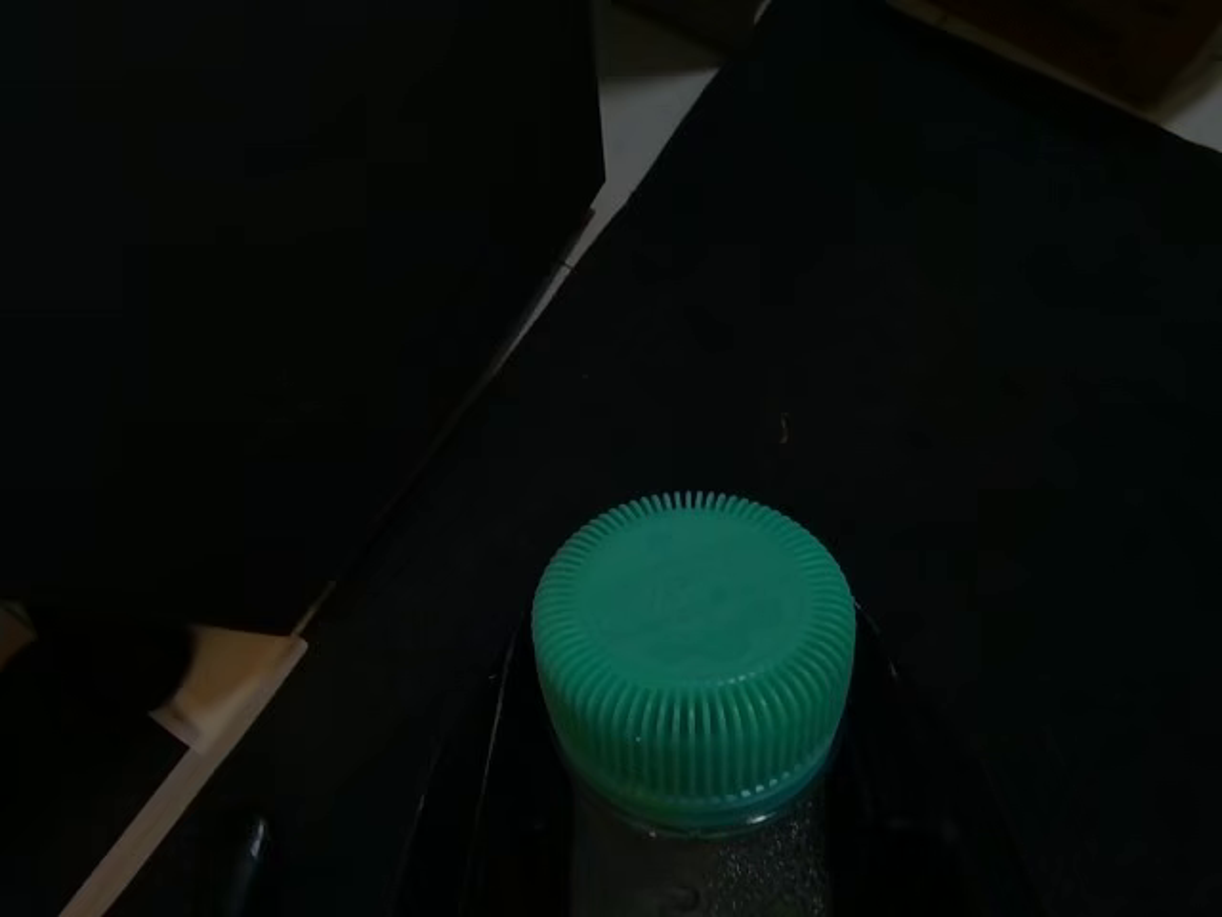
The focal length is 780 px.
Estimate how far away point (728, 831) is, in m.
0.071
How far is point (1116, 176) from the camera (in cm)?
85.2
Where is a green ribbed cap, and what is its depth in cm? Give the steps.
Location: (697, 625)
Opposite edges: (537, 661), (850, 661)
Apparent size = 850 - 537 = 313 px
Physical size ≈ 2.9 cm
Depth = focal length × physical size / apparent size = 780 × 2.9 / 313 = 7.2 cm
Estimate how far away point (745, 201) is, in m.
0.866
